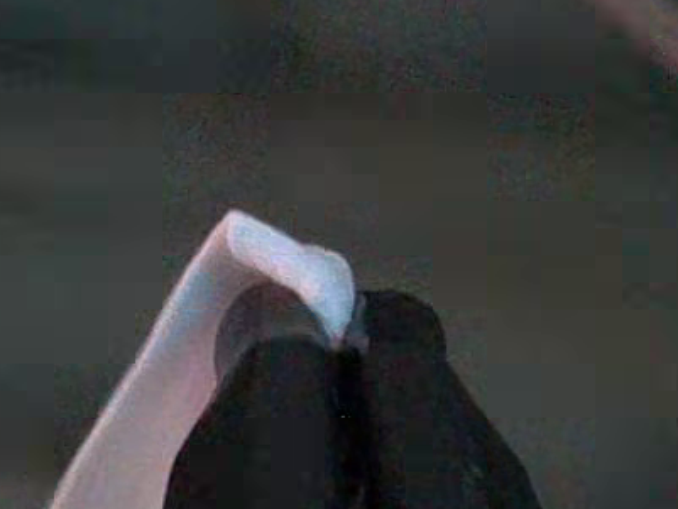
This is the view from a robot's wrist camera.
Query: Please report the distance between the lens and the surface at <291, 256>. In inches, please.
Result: Maybe 3.5 in.
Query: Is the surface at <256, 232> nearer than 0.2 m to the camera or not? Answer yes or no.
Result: yes
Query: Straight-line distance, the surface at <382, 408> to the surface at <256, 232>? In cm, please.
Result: Just about 3.4 cm.
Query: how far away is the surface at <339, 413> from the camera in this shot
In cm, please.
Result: 7.3 cm.
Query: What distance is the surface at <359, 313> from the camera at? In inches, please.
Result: 3.4 in.
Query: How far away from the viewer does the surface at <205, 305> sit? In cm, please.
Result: It's 9.4 cm away.
